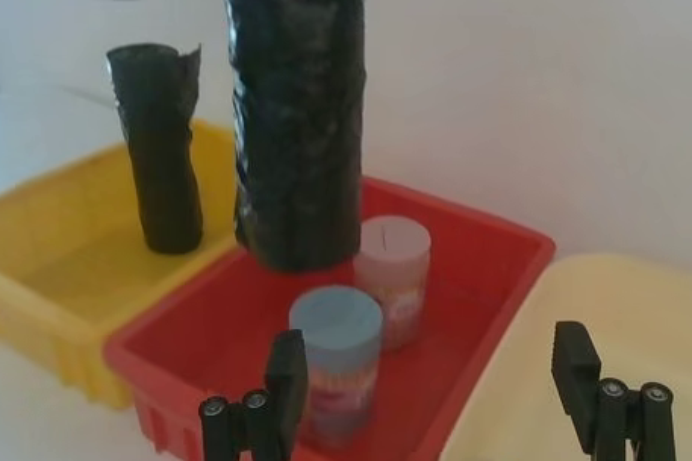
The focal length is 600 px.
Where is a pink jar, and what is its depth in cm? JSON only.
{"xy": [392, 261], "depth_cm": 36.0}
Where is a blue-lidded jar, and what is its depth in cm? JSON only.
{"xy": [338, 319], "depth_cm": 30.1}
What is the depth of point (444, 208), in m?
0.440
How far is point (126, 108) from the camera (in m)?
0.400
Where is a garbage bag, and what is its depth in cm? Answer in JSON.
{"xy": [296, 41], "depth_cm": 18.9}
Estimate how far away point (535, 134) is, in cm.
47.3
